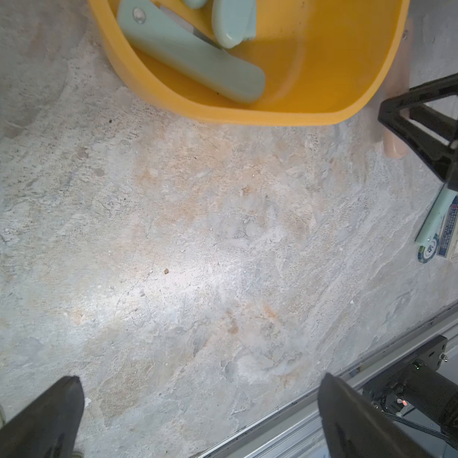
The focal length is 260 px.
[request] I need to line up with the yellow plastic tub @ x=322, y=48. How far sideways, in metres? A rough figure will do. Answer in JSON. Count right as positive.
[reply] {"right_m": 0.08}
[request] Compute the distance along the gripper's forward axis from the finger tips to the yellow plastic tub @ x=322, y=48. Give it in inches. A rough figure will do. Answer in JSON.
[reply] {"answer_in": 6}
